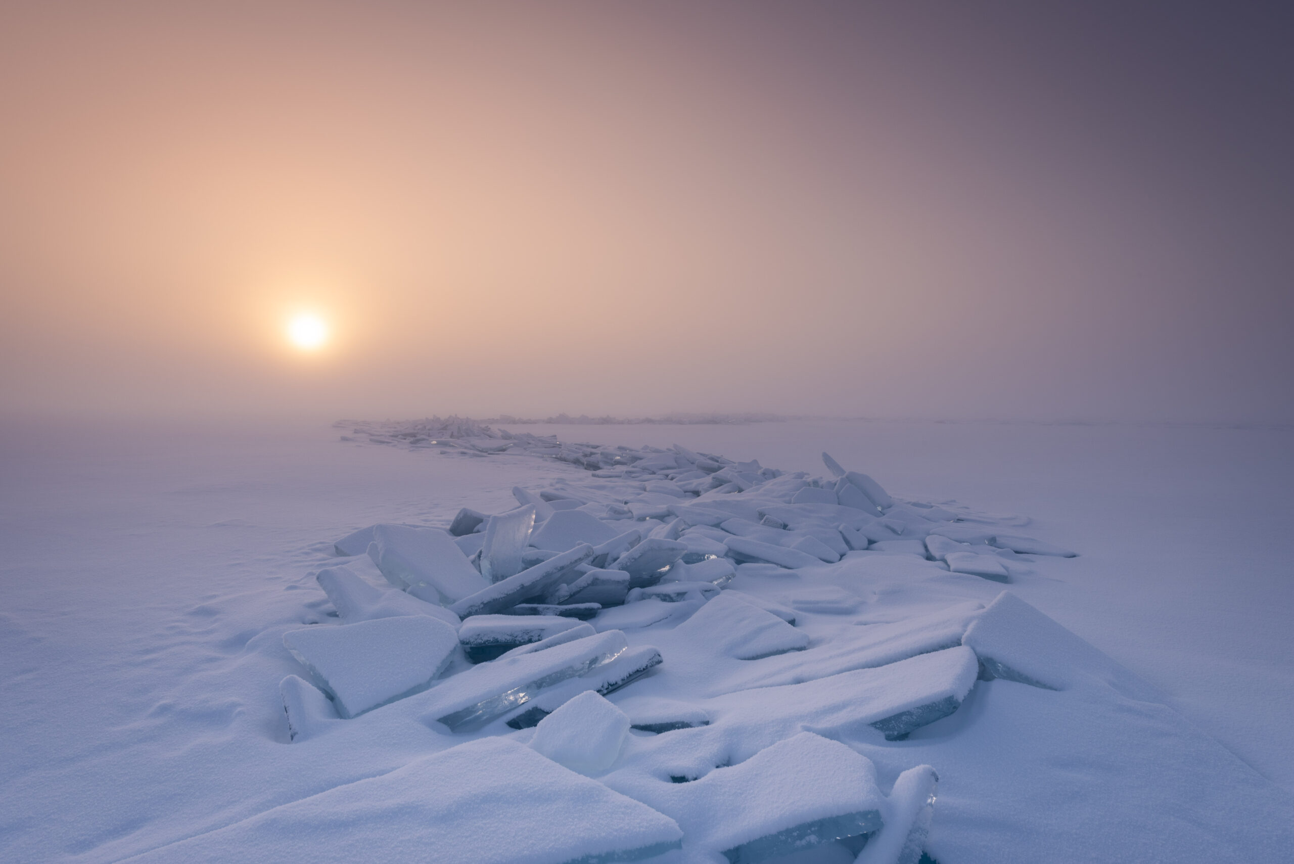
Which sits further from the lens, the tilted ice slab near (804,709) or the ice slab with snow cap near (373,658)?
ice slab with snow cap
Tell which is farther away: point (927,720) or point (609,588).
point (609,588)
Which lies at the greater depth: point (410,568) or point (1028,672)?
point (410,568)
how far the ice slab with snow cap near (373,658) from point (927,720)
Give it in feet. Number only.
8.6
Estimate how far the tilted ice slab near (804,709) lies from point (1028,672) in the physical scene. Give it in feet. Number only.
3.4
